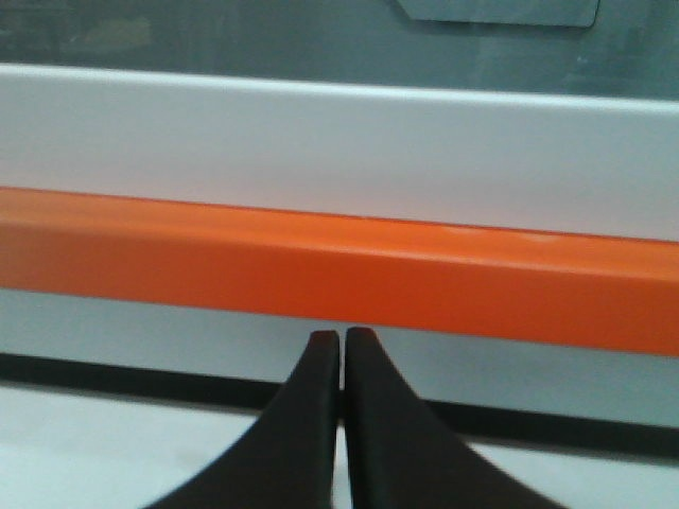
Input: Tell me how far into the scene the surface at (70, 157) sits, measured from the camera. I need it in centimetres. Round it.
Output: 17 centimetres.
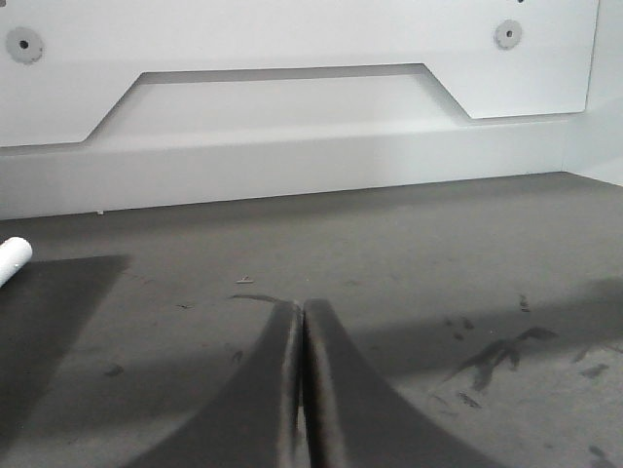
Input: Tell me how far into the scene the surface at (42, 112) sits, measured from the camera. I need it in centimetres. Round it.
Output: 82 centimetres.
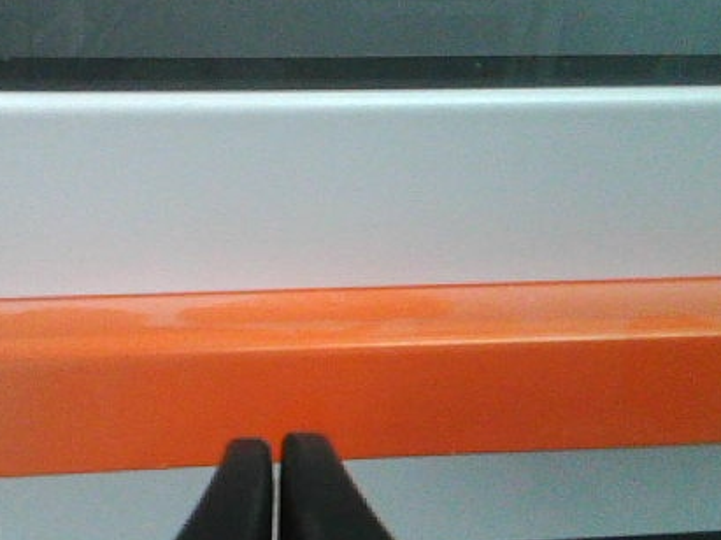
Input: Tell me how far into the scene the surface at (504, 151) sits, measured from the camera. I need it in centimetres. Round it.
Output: 16 centimetres.
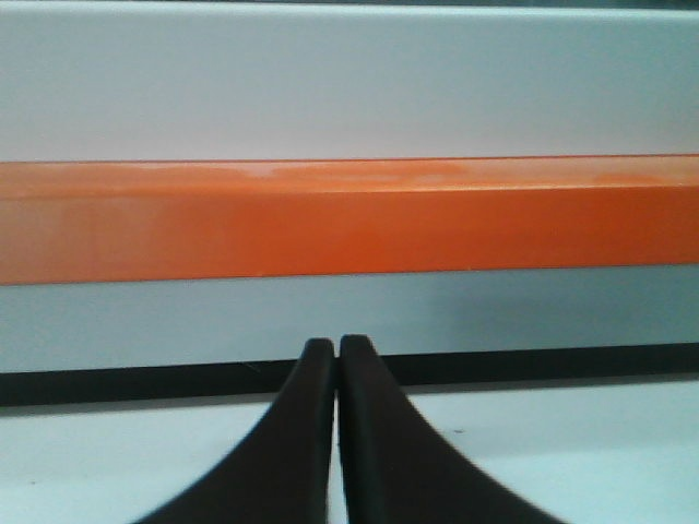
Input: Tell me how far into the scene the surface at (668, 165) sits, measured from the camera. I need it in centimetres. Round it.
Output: 14 centimetres.
